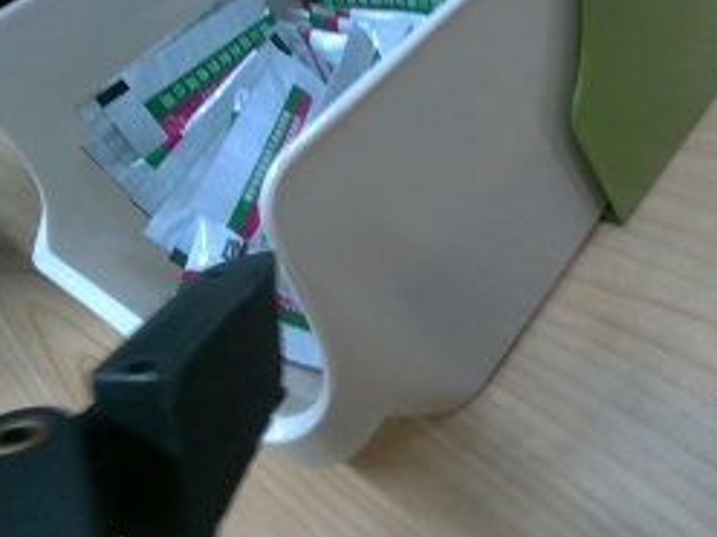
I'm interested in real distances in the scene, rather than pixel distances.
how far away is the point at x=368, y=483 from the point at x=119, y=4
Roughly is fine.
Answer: 16 centimetres.
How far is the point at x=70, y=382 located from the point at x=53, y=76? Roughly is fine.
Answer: 11 centimetres.
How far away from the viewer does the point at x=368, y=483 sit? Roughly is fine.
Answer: 18 centimetres.
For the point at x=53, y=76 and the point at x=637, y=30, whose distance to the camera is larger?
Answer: The point at x=53, y=76.
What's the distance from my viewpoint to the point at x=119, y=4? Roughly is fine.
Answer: 20 centimetres.
